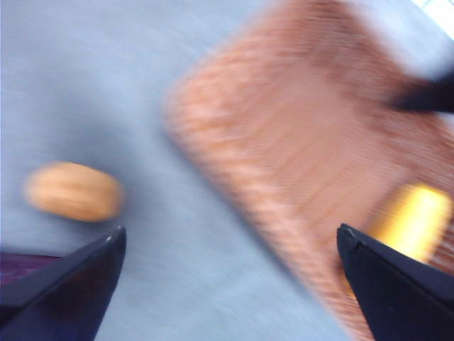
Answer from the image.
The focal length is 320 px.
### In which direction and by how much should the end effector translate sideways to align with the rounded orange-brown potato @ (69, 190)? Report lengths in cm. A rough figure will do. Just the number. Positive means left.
17

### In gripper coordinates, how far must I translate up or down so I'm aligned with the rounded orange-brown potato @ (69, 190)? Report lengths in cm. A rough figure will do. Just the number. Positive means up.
-7

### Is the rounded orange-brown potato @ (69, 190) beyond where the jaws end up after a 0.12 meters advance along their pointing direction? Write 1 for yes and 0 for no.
1

